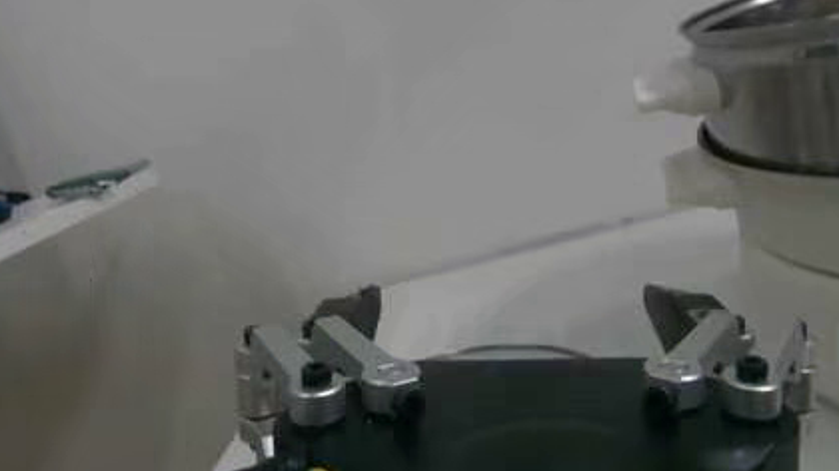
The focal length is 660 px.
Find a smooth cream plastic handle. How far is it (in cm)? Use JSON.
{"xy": [680, 88], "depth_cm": 37.1}
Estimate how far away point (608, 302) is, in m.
0.564
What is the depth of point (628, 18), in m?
0.676
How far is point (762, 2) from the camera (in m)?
0.463
